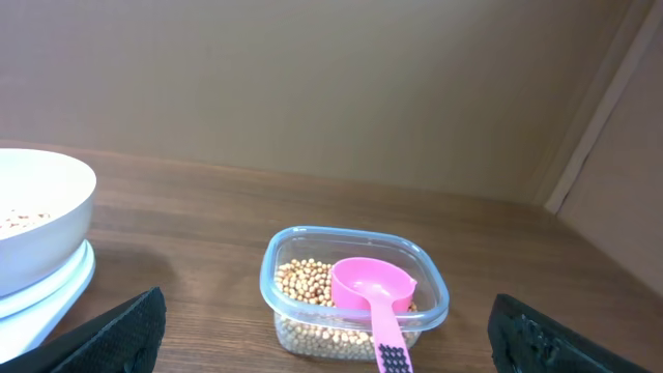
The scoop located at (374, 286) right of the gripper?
Yep

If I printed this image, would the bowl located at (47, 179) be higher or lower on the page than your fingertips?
Higher

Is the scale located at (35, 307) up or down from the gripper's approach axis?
Down

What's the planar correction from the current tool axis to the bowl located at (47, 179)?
Left by 11.1 in, then down by 2.4 in

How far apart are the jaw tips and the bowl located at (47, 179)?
About 14.5 in

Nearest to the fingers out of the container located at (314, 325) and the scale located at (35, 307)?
The container

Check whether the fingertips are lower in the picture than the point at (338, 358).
Nope

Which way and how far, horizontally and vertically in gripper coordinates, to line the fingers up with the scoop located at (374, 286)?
Right by 1.8 in, then down by 6.1 in

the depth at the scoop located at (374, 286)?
About 13.0 in

